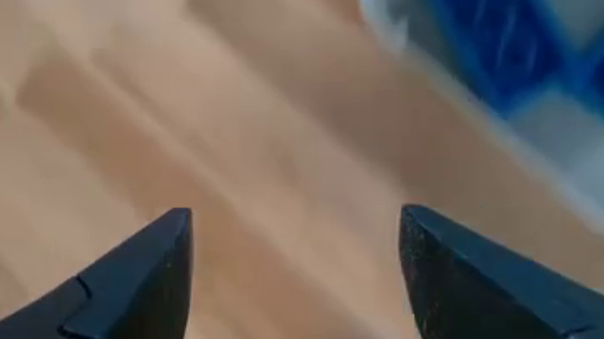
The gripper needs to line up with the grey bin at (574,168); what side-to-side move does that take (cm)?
Should be 12.4 cm to the right.
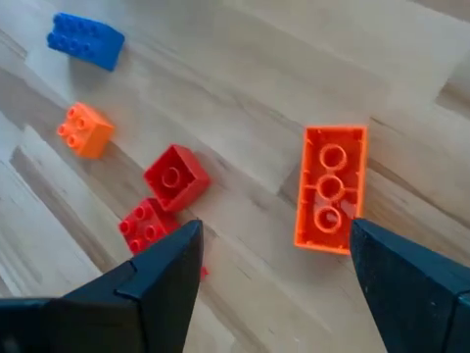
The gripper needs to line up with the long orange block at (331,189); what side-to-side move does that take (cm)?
Should be 3.3 cm to the right.
